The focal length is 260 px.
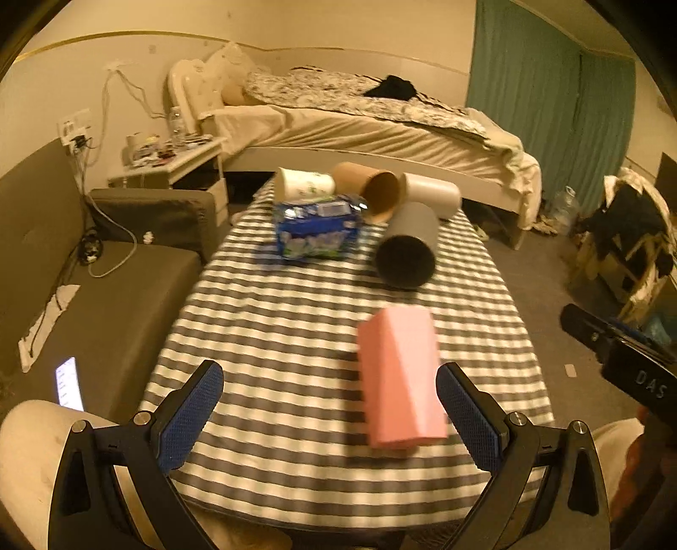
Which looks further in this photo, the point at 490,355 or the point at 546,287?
the point at 546,287

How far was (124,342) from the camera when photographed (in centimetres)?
41.9

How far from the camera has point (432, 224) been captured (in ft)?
0.92

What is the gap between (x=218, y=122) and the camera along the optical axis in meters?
1.07

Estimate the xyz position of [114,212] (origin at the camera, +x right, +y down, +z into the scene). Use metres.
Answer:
(-0.707, -0.257, 0.613)

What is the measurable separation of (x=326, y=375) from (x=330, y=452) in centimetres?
6.6

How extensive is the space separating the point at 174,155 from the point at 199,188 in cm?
31.4

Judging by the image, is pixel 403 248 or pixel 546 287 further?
pixel 546 287

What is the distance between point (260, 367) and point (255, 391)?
22mm

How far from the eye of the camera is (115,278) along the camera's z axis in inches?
21.29

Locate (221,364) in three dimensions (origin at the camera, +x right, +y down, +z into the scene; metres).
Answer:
(-0.093, 0.064, 0.206)

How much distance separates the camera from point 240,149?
45.31 inches

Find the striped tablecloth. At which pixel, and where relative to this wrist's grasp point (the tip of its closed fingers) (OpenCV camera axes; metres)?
[275,322], offset (-0.051, -0.004, 0.114)

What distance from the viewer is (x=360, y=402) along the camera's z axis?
193 millimetres

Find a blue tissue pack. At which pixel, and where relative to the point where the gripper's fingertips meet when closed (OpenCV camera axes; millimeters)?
[317, 231], offset (-12, -98, 145)

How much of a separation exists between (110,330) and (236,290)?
0.43 meters

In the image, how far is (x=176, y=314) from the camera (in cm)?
58.3

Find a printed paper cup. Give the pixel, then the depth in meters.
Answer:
(303, 184), 0.355 meters

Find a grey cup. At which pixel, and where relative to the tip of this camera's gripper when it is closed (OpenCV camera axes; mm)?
(408, 248), offset (83, -78, 130)

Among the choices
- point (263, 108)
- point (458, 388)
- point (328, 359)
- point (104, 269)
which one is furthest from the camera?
point (263, 108)

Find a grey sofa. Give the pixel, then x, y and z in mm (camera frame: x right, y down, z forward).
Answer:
(106,288), at (-599, -5, 512)

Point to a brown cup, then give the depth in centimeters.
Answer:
(372,191), 40.1 centimeters

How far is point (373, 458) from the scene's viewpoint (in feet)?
0.52
